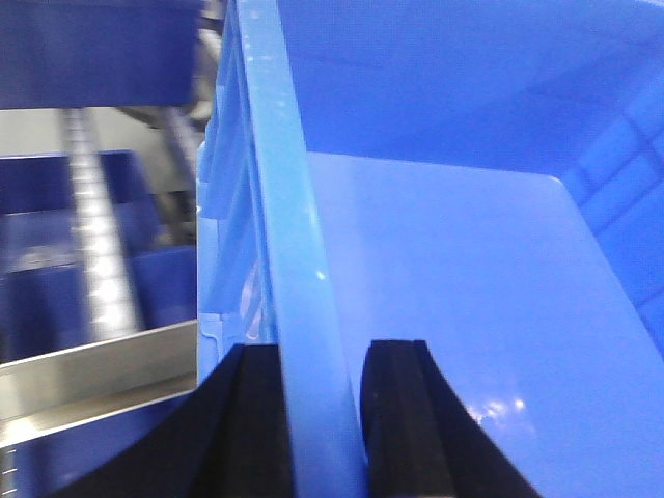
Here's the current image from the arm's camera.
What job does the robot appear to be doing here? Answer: It seems to be gripping or about to grip the edge of a blue plastic container.
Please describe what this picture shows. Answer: A close view of a blue plastic container's rim between black gripper fingers, with blurry metal bars and dark blue shapes behind it on the left.
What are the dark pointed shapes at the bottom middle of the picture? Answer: They look like the black fingers of the gripper.
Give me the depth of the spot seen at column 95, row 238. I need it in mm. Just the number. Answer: 562
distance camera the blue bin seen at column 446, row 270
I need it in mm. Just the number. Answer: 349
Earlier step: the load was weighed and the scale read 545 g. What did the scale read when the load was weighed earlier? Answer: 545 g
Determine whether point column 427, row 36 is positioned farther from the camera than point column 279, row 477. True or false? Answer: true
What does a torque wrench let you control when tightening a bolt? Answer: How much turning force is applied
